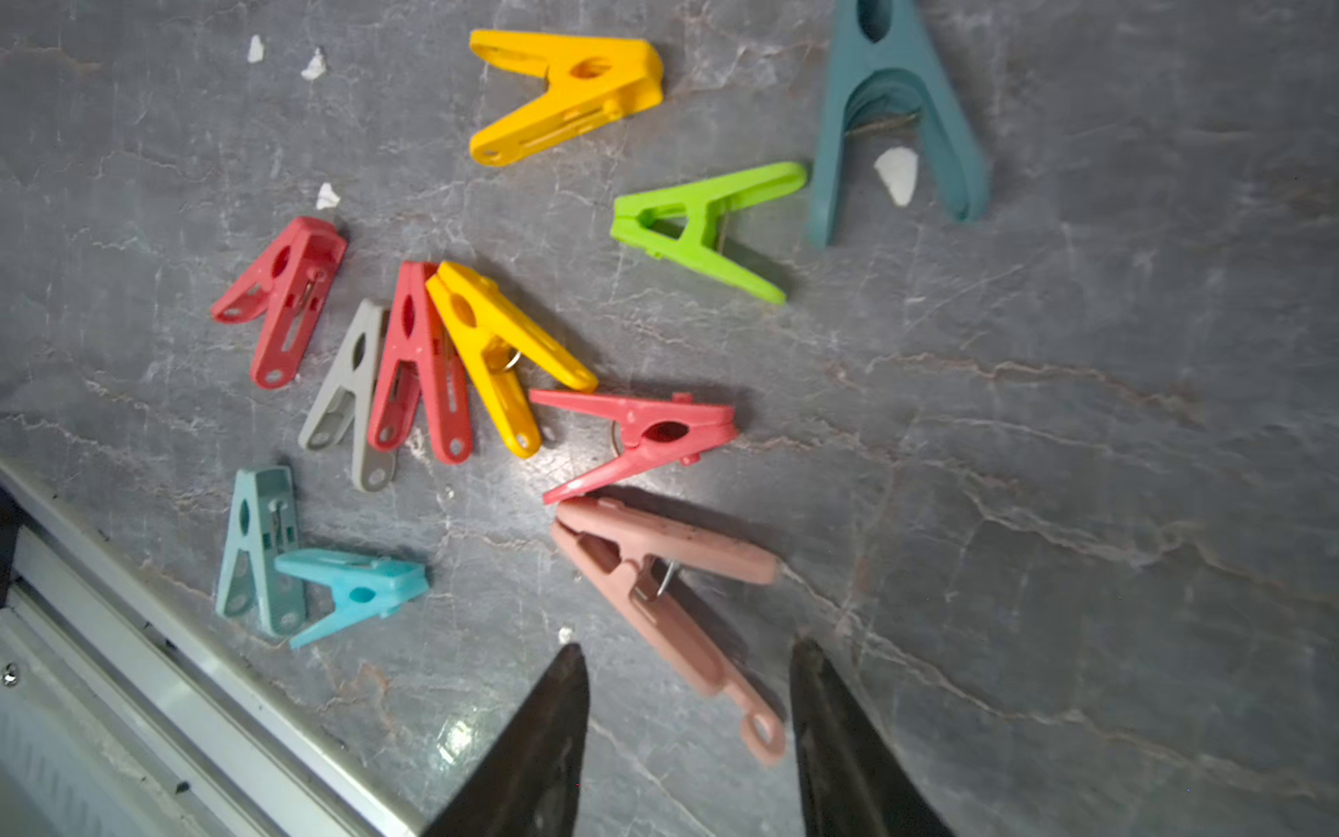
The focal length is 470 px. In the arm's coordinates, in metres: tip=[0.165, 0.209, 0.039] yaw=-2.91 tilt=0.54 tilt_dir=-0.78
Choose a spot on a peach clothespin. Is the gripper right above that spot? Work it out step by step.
Peach clothespin: pixel (611, 538)
Going straight down, the gripper lands at: (717, 609)
Error right in the image ≈ -0.024 m
Error up in the image ≈ 0.019 m
Image right, in the arm's axes = (cos(yaw), sin(yaw)) = (cos(-2.91), sin(-2.91)) = (-0.973, -0.230)
Image up, in the arm's axes = (-sin(yaw), cos(yaw)) = (0.230, -0.973)
Move = error right * image right + error up * image up = -0.024 * (-0.973, -0.230) + 0.019 * (0.230, -0.973) = (0.028, -0.013) m
New position = tip + move = (0.165, 0.209) + (0.028, -0.013) = (0.193, 0.196) m
Distance to move = sqrt(0.028^2 + (-0.013)^2) = 0.031 m
Lined up (within 0.02 m)? 0.031 >= 0.02, so no
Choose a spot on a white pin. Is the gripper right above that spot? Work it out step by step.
White pin: pixel (341, 408)
Going straight down, the gripper lands at: (717, 609)
Error right in the image ≈ -0.123 m
Error up in the image ≈ 0.049 m
Image right, in the arm's axes = (cos(yaw), sin(yaw)) = (cos(-2.91), sin(-2.91)) = (-0.973, -0.230)
Image up, in the arm's axes = (-sin(yaw), cos(yaw)) = (0.230, -0.973)
Move = error right * image right + error up * image up = -0.123 * (-0.973, -0.230) + 0.049 * (0.230, -0.973) = (0.131, -0.019) m
New position = tip + move = (0.165, 0.209) + (0.131, -0.019) = (0.296, 0.190) m
Distance to move = sqrt(0.131^2 + (-0.019)^2) = 0.132 m
Lined up (within 0.02 m)? 0.132 >= 0.02, so no
